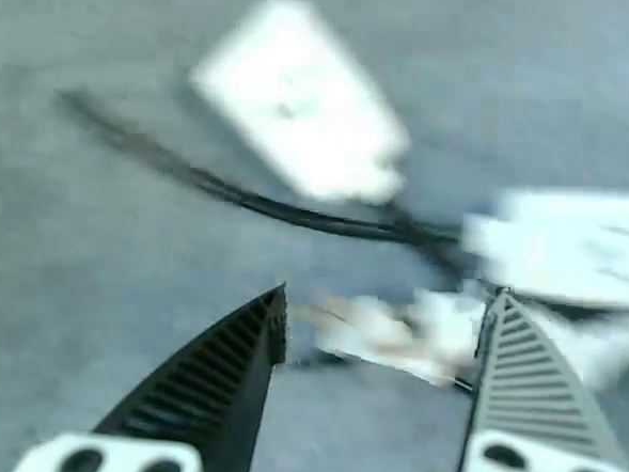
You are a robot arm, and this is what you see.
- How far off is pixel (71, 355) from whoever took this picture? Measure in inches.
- about 7.5in
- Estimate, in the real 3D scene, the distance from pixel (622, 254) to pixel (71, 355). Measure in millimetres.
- about 199mm
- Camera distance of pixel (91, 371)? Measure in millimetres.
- about 190mm
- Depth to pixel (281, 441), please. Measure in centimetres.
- about 18.5cm
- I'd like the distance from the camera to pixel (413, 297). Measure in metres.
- about 0.168m
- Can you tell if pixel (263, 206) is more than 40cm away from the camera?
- no
